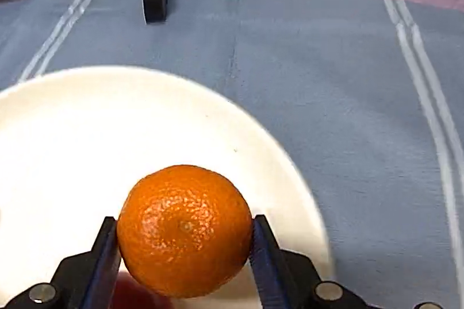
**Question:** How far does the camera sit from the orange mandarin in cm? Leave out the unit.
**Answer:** 10.5

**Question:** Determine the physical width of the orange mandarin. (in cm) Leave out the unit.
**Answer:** 4.4

